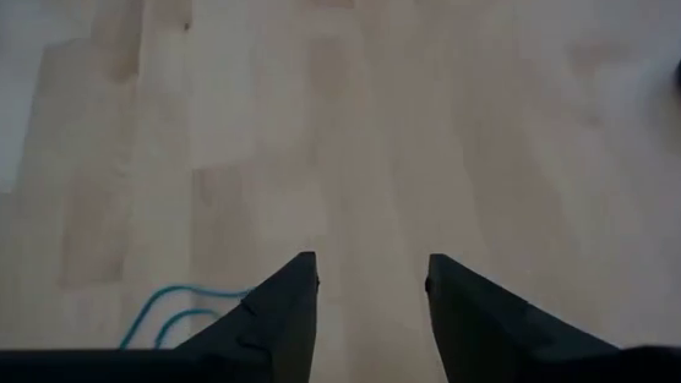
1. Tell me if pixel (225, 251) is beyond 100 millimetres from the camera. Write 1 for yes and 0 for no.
1
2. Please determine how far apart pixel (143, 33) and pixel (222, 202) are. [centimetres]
17.2 centimetres
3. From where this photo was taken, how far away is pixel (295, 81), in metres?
0.282 metres
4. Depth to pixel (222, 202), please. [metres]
0.248 metres
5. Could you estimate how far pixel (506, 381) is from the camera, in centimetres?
6.3 centimetres
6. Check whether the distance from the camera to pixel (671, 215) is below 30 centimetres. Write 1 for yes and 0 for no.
1
